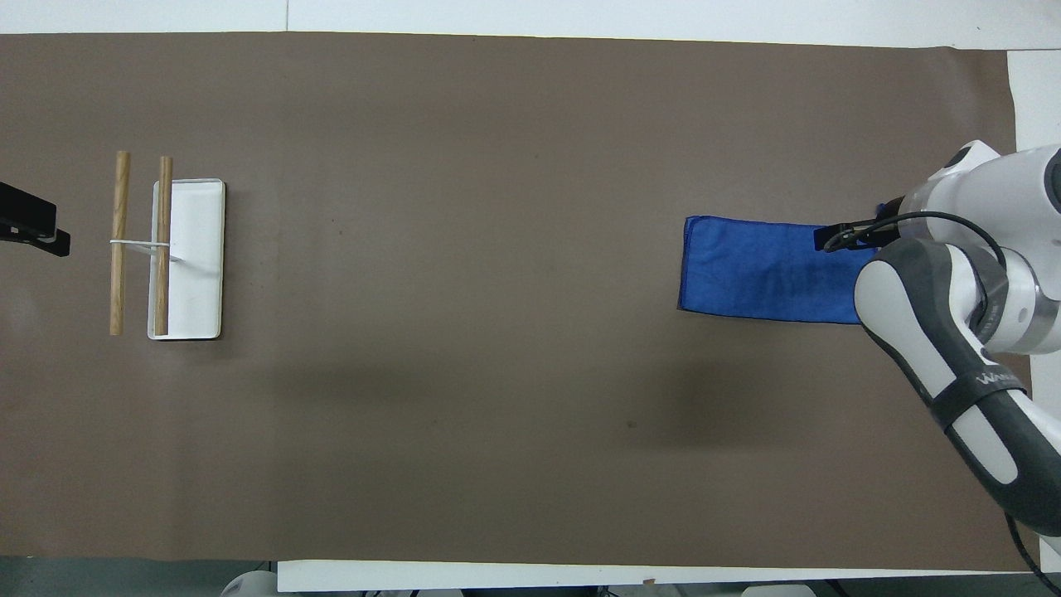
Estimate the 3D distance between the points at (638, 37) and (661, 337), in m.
0.47
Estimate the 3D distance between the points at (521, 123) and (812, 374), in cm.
58.3
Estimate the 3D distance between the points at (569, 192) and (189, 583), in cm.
155.6
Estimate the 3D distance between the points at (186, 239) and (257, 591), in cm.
55.1
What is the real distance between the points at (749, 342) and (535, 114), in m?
0.48
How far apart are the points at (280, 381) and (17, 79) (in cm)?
63.8
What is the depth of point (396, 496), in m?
0.82
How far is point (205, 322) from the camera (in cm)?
84.3
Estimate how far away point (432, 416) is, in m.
0.84
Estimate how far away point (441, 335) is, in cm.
84.7
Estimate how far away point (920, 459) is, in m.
0.84
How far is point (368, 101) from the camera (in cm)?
88.0
